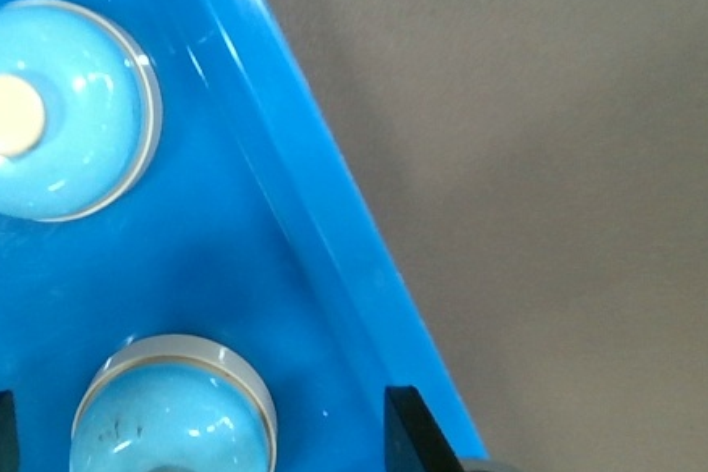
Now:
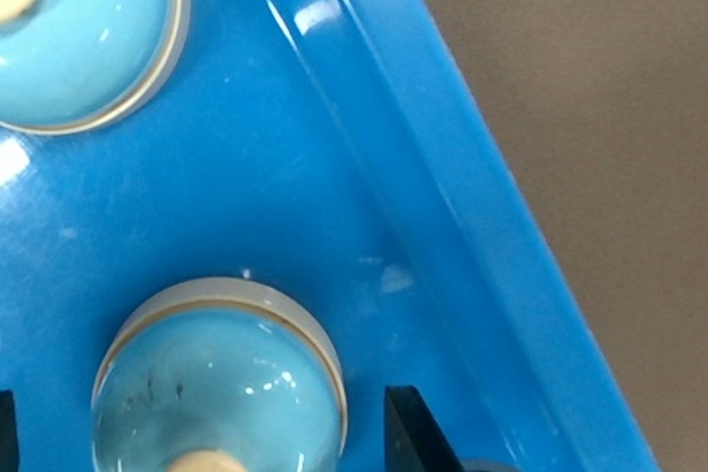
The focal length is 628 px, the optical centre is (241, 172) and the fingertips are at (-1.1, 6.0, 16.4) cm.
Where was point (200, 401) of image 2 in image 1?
[155, 439]
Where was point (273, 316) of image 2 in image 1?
[219, 370]
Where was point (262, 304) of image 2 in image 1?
[210, 360]
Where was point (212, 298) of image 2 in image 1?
[170, 354]
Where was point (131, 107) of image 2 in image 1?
[113, 200]
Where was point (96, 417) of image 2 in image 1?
[73, 447]
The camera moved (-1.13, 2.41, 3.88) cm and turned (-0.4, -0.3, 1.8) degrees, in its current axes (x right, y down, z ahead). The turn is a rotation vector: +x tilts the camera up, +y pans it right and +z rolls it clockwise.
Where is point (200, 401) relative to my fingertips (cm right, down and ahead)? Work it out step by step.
Match in image 1: (155, 439)
Lens distortion: small
With the camera's turn undone = (155, 439) rotated by (0.4, 0.3, -1.8) degrees = (167, 436)
Shift in y = 436 - 401 = 35 px
Pixels from centre = 436 - 172 = 264 px
Depth = (focal length * move down - pixels from centre * move ahead) / shift = (628 * 2.41 - 264 * 3.88) / 35 = (1513.48 - 1024.32) / 35 = 489.16 / 35 = 14.0 cm
Right of the camera = (x - centre x) * depth / focal length = (200 - 241) * 14.0 / 628 = -0.9 cm
Down from the camera = (y - centre y) * depth / focal length = (401 - 172) * 14.0 / 628 = 5.1 cm
Offset = (right, down, depth) - fingertips = (-0.9, 5.1, 14.0) - (-1.1, 6.0, 16.4) = (0.2, -0.9, -2.4) cm
Between the fingers? maybe
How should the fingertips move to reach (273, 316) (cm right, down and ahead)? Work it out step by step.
Match in image 1: (219, 370)
Lens distortion: small
With the camera's turn undone = (219, 370) rotated by (0.4, 0.3, -1.8) degrees = (228, 366)
Shift in y = 366 - 316 = 50 px
Pixels from centre = 366 - 172 = 194 px
Depth = (focal length * move down - pixels from centre * move ahead) / shift = (628 * 2.41 - 194 * 3.88) / 50 = (1513.48 - 752.72) / 50 = 760.76 / 50 = 15.2 cm
Right of the camera = (x - centre x) * depth / focal length = (273 - 241) * 15.2 / 628 = 0.8 cm
Down from the camera = (y - centre y) * depth / focal length = (316 - 172) * 15.2 / 628 = 3.5 cm
Offset = (right, down, depth) - fingertips = (0.8, 3.5, 15.2) - (-1.1, 6.0, 16.4) = (1.9, -2.5, -1.2) cm
Between the fingers? no
